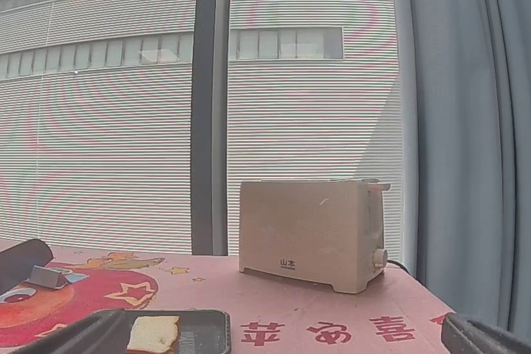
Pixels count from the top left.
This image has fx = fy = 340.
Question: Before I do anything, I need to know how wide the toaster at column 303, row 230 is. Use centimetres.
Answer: approximately 14.9 cm

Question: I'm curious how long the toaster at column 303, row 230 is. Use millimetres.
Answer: approximately 238 mm

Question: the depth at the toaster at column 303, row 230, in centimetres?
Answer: approximately 49.8 cm

